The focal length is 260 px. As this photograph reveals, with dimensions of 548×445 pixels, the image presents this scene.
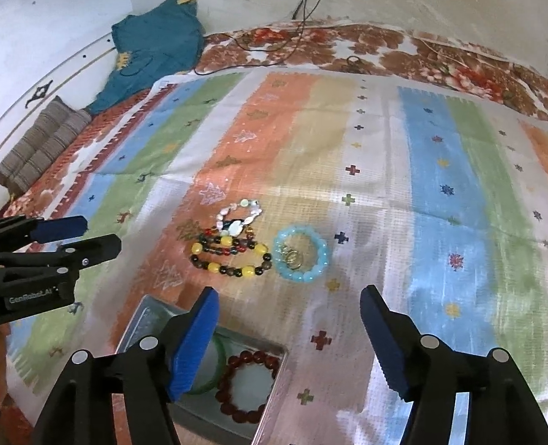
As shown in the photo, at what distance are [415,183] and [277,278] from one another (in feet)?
0.752

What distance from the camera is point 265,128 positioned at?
442 mm

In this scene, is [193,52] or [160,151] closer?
[160,151]

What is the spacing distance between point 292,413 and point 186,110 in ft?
1.968

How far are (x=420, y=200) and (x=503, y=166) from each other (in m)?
0.227

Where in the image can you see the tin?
(265, 429)

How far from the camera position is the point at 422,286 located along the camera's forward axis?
0.781 feet

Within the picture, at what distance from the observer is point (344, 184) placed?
1.095 ft

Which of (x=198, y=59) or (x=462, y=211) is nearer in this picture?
(x=462, y=211)

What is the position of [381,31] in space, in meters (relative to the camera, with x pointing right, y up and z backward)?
(0.329, 0.621, -0.614)

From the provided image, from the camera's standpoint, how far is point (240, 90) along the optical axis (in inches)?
21.59

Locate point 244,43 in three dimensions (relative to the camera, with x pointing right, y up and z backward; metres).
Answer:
(-0.117, 0.631, -0.751)

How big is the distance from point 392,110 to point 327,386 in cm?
47.6

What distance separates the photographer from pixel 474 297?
0.217 meters

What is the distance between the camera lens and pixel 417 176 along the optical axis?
0.327m

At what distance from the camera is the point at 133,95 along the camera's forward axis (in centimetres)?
70.5

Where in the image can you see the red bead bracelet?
(248,387)

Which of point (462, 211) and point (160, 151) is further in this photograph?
point (160, 151)

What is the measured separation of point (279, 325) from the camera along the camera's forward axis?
0.245 metres

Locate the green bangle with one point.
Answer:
(212, 381)
